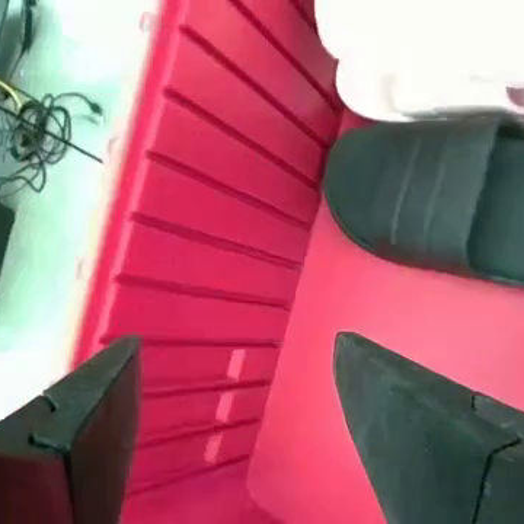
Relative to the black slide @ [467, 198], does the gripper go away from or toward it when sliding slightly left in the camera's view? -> away from
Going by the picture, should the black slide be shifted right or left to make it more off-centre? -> right
